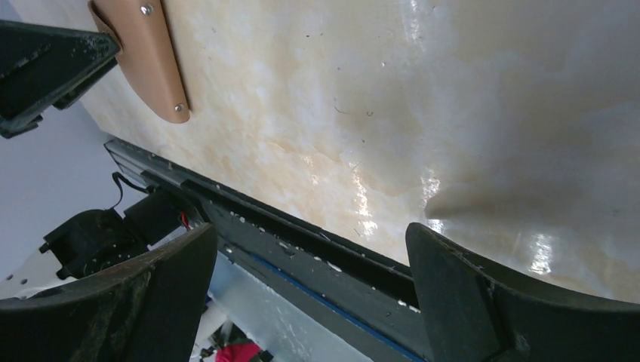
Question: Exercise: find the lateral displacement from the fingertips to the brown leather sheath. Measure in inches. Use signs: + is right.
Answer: -4.4

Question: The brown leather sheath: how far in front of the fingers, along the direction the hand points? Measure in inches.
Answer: 4.8

